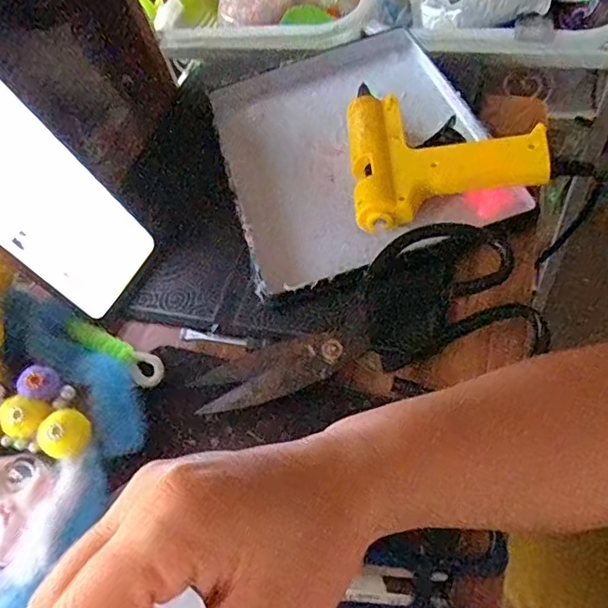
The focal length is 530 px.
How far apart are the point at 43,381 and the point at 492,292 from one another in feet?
0.85

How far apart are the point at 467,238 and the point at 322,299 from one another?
3.76 inches

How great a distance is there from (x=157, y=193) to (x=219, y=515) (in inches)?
12.78

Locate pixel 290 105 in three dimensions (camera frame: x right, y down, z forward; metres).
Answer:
(-0.012, -0.170, 0.454)

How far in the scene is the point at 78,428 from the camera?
282mm

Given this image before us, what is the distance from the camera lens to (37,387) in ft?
0.94

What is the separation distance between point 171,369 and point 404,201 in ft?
0.60

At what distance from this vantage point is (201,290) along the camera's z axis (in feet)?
1.20

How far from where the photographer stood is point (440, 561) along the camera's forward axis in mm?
247

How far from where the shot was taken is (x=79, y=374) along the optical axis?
33.0 cm

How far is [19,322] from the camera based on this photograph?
33.8 cm

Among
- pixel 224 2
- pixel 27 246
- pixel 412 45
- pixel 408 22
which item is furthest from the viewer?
pixel 224 2

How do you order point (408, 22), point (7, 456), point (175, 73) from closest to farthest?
point (7, 456), point (408, 22), point (175, 73)

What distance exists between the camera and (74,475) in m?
0.28

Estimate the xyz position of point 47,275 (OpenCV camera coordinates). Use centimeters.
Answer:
(-15.8, -1.7, 32.7)

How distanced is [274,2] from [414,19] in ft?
0.46

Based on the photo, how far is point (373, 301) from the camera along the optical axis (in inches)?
12.68

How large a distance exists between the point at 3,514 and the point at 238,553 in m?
0.18

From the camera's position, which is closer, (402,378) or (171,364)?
(402,378)

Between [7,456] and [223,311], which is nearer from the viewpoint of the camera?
[7,456]

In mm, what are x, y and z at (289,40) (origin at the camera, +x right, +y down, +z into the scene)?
(-14, -257, 517)

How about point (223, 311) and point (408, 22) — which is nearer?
point (223, 311)

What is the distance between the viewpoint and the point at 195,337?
13.35 inches
